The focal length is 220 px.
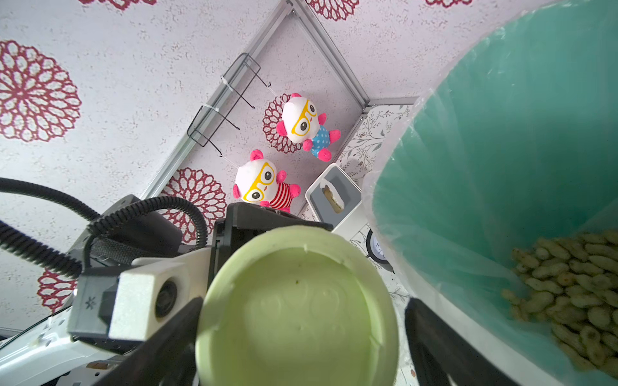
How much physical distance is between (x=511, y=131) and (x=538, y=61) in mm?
57

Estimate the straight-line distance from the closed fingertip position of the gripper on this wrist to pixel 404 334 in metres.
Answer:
0.33

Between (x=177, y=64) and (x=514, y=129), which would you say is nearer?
(x=514, y=129)

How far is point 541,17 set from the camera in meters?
0.16

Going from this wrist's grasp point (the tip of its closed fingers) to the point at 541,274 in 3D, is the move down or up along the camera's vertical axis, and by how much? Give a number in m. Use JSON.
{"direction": "down", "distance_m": 0.039}

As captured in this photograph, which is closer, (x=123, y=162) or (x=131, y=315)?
(x=131, y=315)

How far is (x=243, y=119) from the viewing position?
0.61 meters

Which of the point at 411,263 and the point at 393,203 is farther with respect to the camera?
the point at 393,203

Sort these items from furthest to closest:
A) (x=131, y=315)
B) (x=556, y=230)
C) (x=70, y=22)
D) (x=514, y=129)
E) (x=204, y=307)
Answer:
(x=70, y=22), (x=556, y=230), (x=514, y=129), (x=131, y=315), (x=204, y=307)

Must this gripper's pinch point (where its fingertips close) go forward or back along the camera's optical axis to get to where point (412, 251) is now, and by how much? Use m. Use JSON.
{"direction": "forward", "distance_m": 0.053}

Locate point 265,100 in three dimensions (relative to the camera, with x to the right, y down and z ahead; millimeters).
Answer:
(-119, -240, 627)

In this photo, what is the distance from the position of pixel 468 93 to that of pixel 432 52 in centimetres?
37.1

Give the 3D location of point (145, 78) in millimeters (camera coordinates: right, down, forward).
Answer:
(-371, -237, 496)

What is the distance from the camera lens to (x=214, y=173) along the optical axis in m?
0.62

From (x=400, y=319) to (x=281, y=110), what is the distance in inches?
22.61

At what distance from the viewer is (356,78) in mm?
715

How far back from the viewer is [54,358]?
215 millimetres

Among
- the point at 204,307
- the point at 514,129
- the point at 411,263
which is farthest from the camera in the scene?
the point at 514,129

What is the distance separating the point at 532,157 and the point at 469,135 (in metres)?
0.08

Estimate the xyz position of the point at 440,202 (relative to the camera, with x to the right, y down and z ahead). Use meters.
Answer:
(0.138, 0.013, 0.223)

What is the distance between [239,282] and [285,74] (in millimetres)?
653

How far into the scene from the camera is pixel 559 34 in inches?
6.28

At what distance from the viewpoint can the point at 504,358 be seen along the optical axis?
0.09 meters

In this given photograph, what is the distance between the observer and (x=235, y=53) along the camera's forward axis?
56.7 centimetres

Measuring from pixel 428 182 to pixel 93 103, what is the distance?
2.153 feet

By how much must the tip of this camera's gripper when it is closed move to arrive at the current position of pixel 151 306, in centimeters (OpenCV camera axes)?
(-7.3, 0.1, 0.6)

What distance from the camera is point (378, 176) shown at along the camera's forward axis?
0.19 metres
